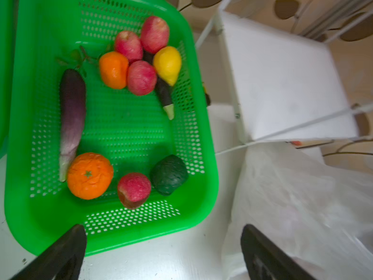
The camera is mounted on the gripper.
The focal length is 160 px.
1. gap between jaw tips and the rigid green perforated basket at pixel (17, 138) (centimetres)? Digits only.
18.9
